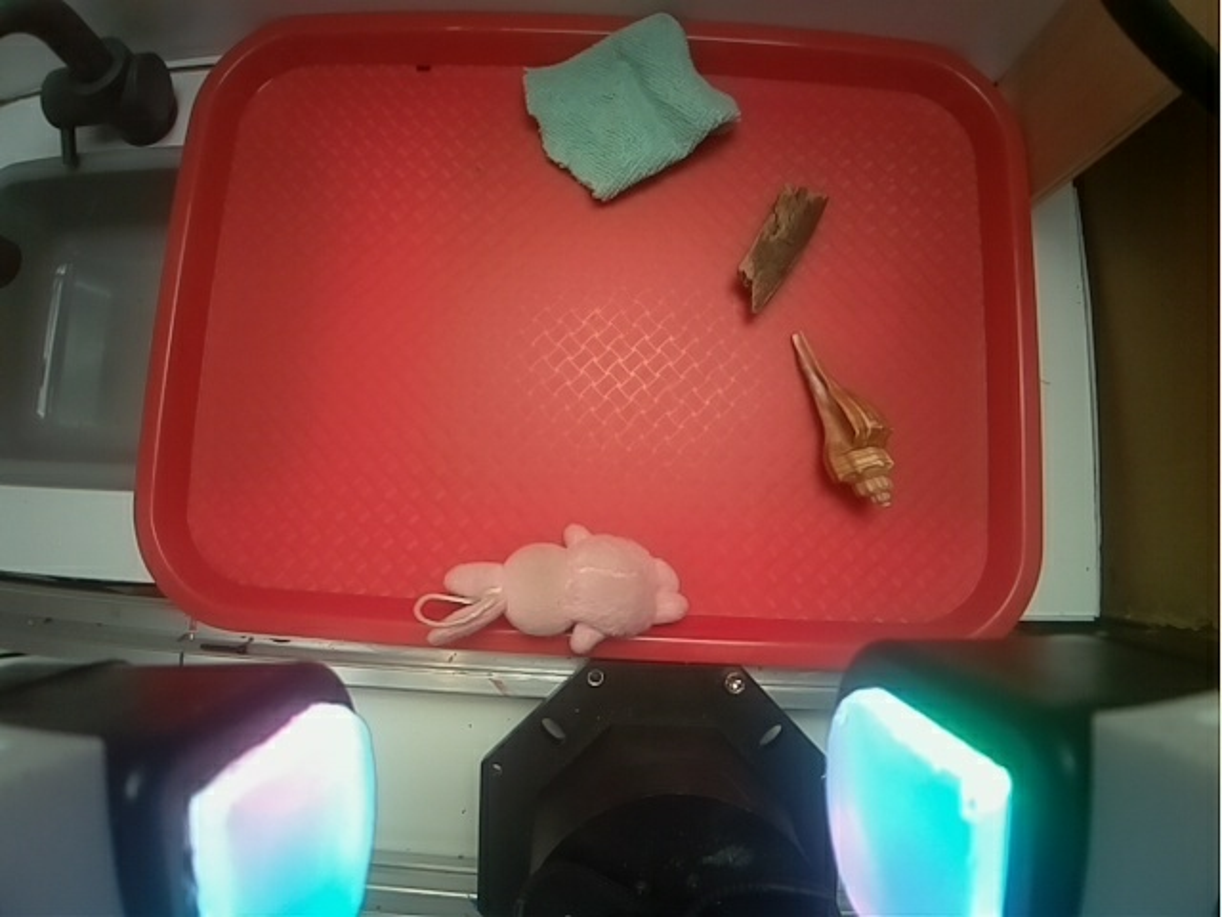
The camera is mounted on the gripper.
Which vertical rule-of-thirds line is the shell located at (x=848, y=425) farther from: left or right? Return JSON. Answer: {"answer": "left"}
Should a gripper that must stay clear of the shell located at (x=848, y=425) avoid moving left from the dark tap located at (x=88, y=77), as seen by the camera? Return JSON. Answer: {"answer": "no"}
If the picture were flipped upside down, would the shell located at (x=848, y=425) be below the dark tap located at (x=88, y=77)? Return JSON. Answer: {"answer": "no"}
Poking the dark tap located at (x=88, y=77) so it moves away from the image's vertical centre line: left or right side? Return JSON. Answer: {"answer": "right"}
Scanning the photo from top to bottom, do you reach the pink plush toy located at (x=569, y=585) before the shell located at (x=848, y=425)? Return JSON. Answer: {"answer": "no"}
